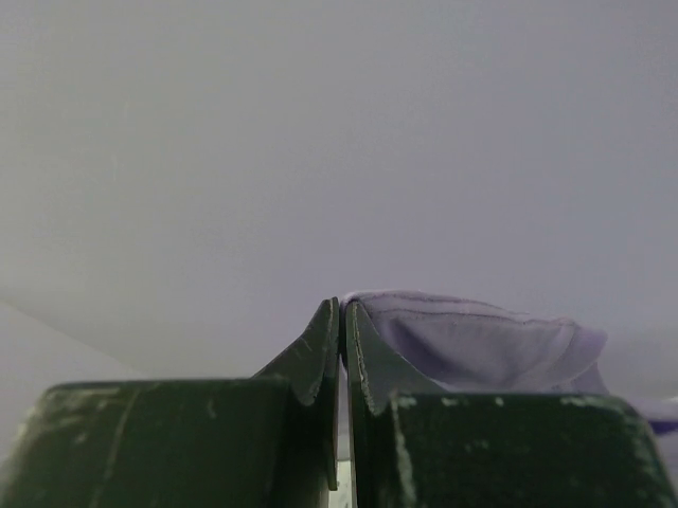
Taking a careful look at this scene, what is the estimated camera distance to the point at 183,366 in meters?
0.828

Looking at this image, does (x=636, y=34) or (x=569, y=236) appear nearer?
(x=636, y=34)

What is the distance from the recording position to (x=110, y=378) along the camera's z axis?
0.879 metres

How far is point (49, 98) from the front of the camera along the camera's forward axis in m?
0.421

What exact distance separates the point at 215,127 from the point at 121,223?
0.774 feet

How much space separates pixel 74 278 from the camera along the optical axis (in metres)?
0.672

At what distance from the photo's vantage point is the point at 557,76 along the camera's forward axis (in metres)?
0.288

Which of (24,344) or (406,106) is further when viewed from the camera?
(24,344)

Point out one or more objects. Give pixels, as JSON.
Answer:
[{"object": "hemmed fabric", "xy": [477, 343]}]

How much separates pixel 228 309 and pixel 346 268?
23.1 centimetres

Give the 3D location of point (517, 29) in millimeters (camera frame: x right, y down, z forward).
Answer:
(113, -154, 274)

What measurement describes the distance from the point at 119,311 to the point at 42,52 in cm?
45.4

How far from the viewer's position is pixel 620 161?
12.56 inches

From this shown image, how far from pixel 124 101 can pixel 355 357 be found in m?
0.413

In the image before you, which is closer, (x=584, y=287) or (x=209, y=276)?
(x=584, y=287)

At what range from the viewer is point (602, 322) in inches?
17.67

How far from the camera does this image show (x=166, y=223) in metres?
0.512

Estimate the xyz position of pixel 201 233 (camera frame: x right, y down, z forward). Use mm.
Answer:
(-178, -33, 509)
